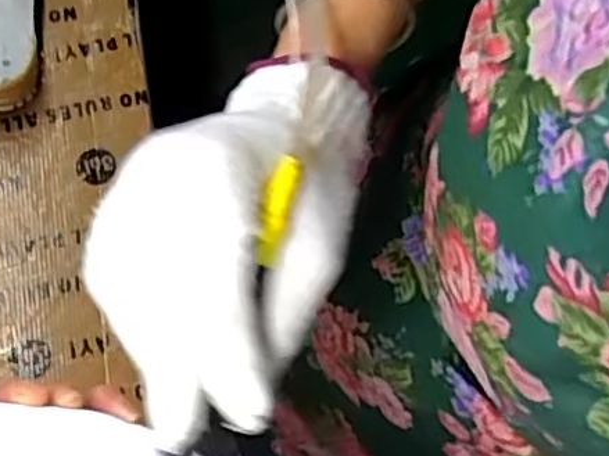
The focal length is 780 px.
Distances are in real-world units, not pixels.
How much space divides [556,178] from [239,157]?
0.093 m

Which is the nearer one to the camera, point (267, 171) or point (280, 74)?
point (267, 171)

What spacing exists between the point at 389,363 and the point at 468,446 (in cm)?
5.2

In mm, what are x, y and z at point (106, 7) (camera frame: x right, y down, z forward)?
(-180, -202, 688)

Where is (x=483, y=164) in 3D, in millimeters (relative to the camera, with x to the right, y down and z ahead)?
(53, -21, 271)

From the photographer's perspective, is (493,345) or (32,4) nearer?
(493,345)

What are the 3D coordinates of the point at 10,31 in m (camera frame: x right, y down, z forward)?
(-0.250, -0.170, 0.627)

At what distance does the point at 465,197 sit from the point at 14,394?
7.15 inches

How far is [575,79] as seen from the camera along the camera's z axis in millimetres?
236

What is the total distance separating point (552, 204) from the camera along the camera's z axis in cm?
24.0

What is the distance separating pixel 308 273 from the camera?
11.45 inches

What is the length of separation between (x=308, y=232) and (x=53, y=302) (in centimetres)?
38.6

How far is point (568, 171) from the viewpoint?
23.6 cm

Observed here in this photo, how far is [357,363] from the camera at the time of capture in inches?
17.57

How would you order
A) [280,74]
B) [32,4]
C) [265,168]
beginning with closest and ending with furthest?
[265,168], [280,74], [32,4]

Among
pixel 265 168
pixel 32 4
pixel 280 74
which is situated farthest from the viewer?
pixel 32 4

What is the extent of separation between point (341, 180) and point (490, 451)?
17.4 cm

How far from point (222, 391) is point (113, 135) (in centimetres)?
43.5

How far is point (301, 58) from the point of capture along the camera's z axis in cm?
33.4

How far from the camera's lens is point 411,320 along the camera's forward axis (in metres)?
0.409

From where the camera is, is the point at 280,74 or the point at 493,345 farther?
the point at 280,74

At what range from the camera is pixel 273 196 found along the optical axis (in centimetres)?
27.6

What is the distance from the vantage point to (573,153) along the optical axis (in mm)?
234
